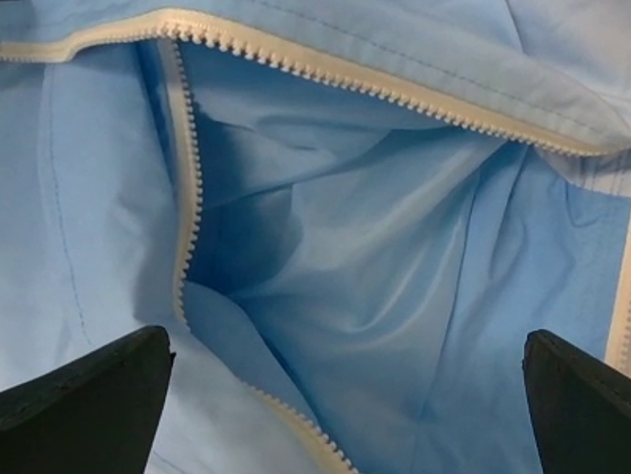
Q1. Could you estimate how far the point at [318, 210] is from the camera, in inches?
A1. about 9.8 in

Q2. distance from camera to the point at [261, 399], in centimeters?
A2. about 18.3 cm

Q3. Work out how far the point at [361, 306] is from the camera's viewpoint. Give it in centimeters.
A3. about 25.2 cm

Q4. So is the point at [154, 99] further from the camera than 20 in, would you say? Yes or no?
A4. no

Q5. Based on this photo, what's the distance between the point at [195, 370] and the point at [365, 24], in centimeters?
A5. about 11.9 cm

